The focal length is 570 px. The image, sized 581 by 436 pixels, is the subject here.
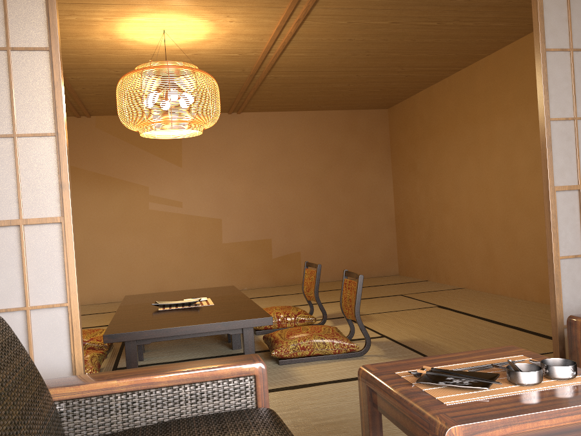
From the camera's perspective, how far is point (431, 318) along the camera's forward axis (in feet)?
16.3

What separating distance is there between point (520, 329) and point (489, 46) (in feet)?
9.35

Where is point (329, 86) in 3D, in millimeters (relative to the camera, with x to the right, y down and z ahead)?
(470, -1571, 6837)

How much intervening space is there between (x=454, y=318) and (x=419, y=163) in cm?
323

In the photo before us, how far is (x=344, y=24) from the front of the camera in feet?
15.3

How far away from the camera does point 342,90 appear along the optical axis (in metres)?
7.13

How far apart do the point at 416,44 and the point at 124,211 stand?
4442 millimetres

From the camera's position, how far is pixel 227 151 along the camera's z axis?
317 inches

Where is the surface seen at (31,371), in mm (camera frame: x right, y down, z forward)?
(-667, 394, 1475)

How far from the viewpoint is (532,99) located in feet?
17.3

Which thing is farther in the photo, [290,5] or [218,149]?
[218,149]

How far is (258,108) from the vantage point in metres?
7.87

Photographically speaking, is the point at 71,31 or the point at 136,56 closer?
the point at 71,31

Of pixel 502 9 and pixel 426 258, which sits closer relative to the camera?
pixel 502 9

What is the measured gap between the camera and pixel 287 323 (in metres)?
4.80

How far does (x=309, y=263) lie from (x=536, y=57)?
315cm

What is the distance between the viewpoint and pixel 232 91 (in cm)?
678

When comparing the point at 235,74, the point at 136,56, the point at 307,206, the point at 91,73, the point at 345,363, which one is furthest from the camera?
the point at 307,206

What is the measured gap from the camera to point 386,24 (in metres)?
4.74

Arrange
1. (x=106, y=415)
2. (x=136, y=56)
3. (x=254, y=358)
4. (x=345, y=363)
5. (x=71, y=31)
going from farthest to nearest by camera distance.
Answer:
(x=136, y=56)
(x=71, y=31)
(x=345, y=363)
(x=254, y=358)
(x=106, y=415)

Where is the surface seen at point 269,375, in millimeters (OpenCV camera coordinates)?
(-127, 965, 3498)

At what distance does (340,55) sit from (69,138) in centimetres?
400

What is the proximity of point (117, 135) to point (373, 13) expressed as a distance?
14.6 ft
